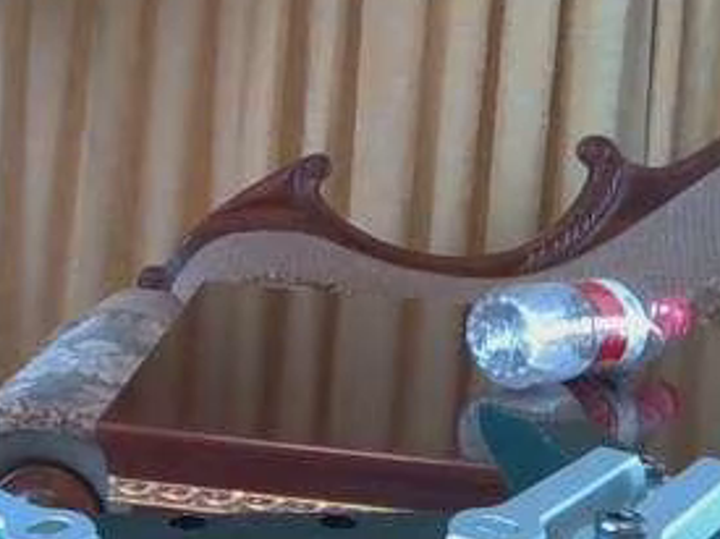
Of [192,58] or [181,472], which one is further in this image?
[192,58]

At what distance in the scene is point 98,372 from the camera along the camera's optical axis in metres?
1.372

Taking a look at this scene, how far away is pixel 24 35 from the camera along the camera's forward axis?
8.266 ft

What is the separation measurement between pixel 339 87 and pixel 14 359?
3.554 ft

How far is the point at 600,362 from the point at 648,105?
81.74 inches

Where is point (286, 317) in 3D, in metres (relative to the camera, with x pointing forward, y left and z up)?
(0.796, 0.057, -0.037)

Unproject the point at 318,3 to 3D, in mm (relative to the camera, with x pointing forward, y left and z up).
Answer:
(2556, 105, 667)

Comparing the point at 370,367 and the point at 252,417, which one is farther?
the point at 370,367

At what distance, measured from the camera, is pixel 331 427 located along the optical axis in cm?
55.5

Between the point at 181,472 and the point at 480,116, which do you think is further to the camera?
the point at 480,116

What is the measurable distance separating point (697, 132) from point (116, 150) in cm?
144.6

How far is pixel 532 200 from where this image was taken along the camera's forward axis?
2618 millimetres

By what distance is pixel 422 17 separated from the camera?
256.8 centimetres

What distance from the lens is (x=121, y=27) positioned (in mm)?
2539

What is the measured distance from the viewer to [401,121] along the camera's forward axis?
259.0 cm

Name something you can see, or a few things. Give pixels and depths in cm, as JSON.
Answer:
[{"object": "red label", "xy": [608, 320], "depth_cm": 69.3}]

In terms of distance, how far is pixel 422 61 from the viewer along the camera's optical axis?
8.515 feet

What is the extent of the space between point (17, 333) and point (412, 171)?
110.5 cm
